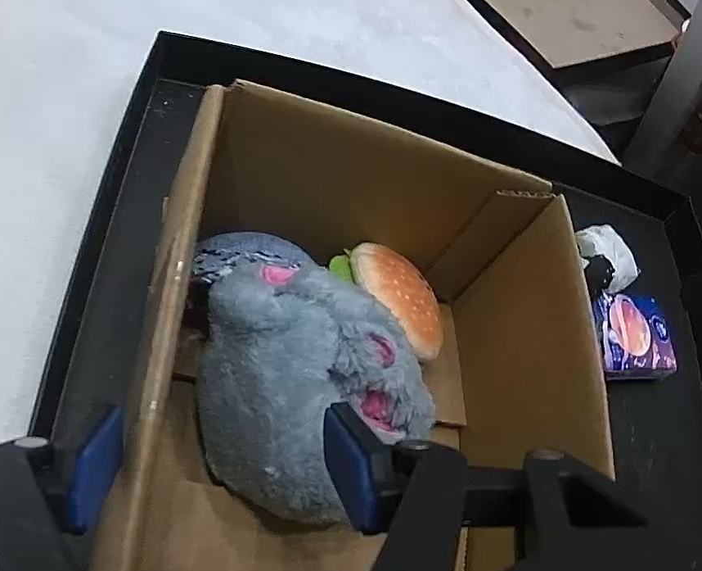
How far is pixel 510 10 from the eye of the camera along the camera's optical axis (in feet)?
1.892

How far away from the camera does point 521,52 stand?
0.501 meters

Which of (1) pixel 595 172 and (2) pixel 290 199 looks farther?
(1) pixel 595 172

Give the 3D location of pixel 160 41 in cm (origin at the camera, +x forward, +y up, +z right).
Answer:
(30.5, 13.5, -10.1)

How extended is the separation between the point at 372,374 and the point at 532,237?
0.333ft

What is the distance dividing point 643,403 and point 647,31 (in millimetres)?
540

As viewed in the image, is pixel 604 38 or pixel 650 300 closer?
pixel 650 300

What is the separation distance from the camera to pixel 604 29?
2.048ft

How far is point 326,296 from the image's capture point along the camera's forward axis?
0.645 ft

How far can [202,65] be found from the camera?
0.324m

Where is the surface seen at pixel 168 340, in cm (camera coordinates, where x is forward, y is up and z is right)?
(14.4, -1.4, -4.4)

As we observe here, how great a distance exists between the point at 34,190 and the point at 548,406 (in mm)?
249

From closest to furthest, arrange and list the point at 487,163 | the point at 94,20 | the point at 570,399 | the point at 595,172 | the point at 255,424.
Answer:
1. the point at 255,424
2. the point at 570,399
3. the point at 487,163
4. the point at 94,20
5. the point at 595,172

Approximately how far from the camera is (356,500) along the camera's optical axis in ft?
0.344

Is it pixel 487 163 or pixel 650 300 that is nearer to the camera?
pixel 487 163

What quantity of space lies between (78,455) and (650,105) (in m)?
0.647

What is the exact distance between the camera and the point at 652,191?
413 mm

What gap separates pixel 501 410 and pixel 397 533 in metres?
0.180

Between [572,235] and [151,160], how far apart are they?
0.668ft

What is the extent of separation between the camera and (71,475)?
0.092 m

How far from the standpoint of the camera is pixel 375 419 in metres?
0.200

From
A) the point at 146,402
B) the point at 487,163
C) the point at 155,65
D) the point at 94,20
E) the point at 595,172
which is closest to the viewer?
the point at 146,402

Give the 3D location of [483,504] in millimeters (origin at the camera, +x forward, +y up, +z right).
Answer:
(94, -35, 23)
